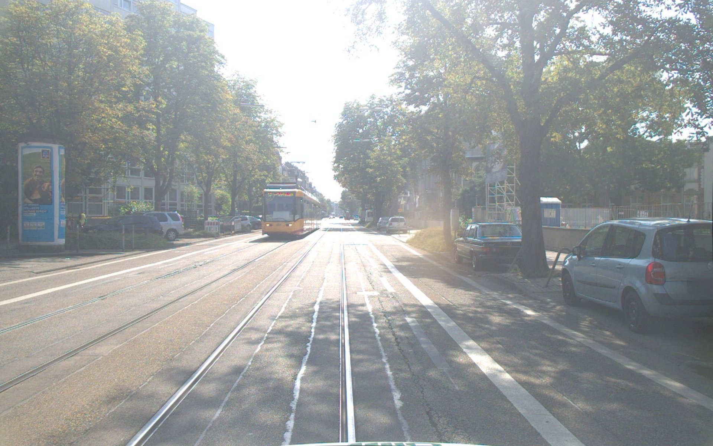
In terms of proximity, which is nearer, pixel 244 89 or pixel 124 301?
pixel 124 301

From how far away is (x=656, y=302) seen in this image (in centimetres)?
829

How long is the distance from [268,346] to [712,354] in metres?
5.17

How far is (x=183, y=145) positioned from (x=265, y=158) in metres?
23.1

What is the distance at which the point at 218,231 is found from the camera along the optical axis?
4511 centimetres

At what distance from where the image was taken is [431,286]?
13171mm

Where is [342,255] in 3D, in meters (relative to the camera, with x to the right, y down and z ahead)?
(-0.75, 1.29, 22.70)

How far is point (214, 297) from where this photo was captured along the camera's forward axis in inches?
426

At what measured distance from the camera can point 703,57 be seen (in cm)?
1185

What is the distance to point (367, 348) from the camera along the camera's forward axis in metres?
6.91

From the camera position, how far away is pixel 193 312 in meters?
9.14

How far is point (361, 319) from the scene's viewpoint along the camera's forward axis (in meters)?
8.68

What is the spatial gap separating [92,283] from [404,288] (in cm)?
688

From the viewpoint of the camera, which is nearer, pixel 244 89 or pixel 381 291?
pixel 381 291

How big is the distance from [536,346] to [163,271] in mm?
11398

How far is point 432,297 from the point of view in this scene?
37.1ft

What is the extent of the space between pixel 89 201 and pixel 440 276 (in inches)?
1470

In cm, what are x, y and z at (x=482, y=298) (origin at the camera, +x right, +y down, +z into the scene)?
(232, 146, 1161)

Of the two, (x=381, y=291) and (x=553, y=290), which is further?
(x=553, y=290)

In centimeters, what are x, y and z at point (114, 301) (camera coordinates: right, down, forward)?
(-423, 134, 1023)

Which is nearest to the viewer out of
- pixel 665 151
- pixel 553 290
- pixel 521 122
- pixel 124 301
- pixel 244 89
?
pixel 124 301

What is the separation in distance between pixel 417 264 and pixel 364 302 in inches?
343

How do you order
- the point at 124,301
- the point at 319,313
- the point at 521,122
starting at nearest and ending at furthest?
the point at 319,313, the point at 124,301, the point at 521,122
